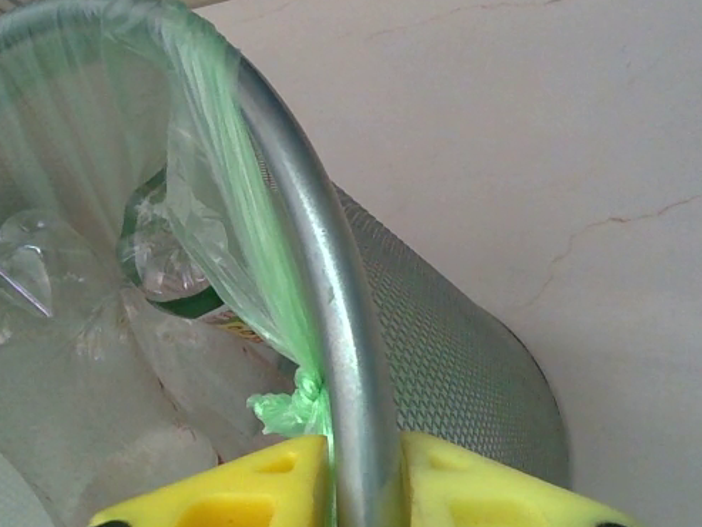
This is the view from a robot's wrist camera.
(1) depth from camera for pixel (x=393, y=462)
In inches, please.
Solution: Maybe 3 in.
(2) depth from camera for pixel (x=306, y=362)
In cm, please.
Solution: The depth is 10 cm.
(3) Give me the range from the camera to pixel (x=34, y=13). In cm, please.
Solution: Pixel (x=34, y=13) sits about 16 cm away.
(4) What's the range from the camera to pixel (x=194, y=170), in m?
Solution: Approximately 0.13 m.
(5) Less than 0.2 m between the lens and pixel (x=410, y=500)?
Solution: yes
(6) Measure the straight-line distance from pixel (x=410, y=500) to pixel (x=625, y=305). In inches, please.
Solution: 11 in or so.
